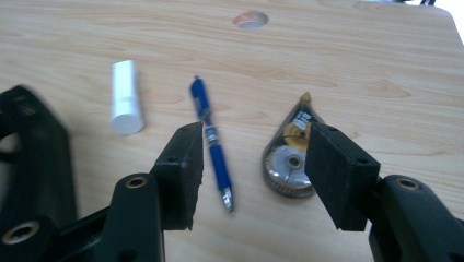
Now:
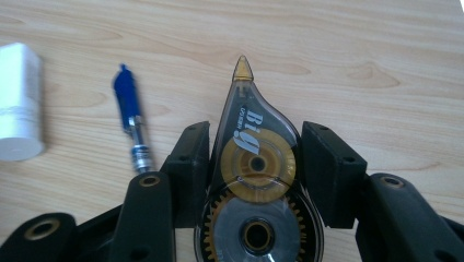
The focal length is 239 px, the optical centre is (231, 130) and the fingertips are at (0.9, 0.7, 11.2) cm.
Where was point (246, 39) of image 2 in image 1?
[286, 63]
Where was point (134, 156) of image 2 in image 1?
[207, 133]
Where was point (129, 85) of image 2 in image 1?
[201, 90]
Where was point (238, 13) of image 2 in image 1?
[279, 45]
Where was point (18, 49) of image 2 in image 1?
[127, 63]
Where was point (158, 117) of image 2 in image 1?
[221, 111]
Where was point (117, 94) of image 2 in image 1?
[192, 95]
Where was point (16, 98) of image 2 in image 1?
[129, 92]
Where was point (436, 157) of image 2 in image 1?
[441, 147]
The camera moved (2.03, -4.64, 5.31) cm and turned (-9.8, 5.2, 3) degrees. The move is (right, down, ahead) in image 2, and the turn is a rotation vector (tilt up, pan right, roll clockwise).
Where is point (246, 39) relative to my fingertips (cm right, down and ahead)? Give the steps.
In image 1: (286, 63)
Lens distortion: small
With the camera's turn undone = (286, 63) rotated by (9.8, -5.2, -3) degrees = (262, 15)
Disparity in y = 15 - 39 = -24 px
Pixels from centre = 15 - 130 = -115 px
Depth = (focal length * move down - pixels from centre * move ahead) / disparity = (239 * (-4.64) - (-115) * 5.31) / (-24) = (-1108.96 - (-610.65)) / (-24) = -498.31 / (-24) = 20.8 cm
Right of the camera = (x - centre x) * depth / focal length = (246 - 231) * 20.8 / 239 = 1.3 cm
Down from the camera = (y - centre y) * depth / focal length = (39 - 130) * 20.8 / 239 = -7.9 cm
Offset = (right, down, depth) - fingertips = (1.3, -7.9, 20.8) - (0.9, 0.7, 11.2) = (0.4, -8.6, 9.6) cm
Between the fingers? no
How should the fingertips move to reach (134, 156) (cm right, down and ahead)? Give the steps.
In image 1: (207, 133)
Lens distortion: small
With the camera's turn undone = (207, 133) rotated by (9.8, -5.2, -3) degrees = (183, 93)
Disparity in y = 93 - 156 = -63 px
Pixels from centre = 93 - 130 = -37 px
Depth = (focal length * move down - pixels from centre * move ahead) / disparity = (239 * (-4.64) - (-37) * 5.31) / (-63) = (-1108.96 - (-196.47)) / (-63) = -912.49 / (-63) = 14.5 cm
Right of the camera = (x - centre x) * depth / focal length = (134 - 231) * 14.5 / 239 = -5.9 cm
Down from the camera = (y - centre y) * depth / focal length = (156 - 130) * 14.5 / 239 = 1.6 cm
Offset = (right, down, depth) - fingertips = (-5.9, 1.6, 14.5) - (0.9, 0.7, 11.2) = (-6.8, 0.9, 3.3) cm
Between the fingers? no
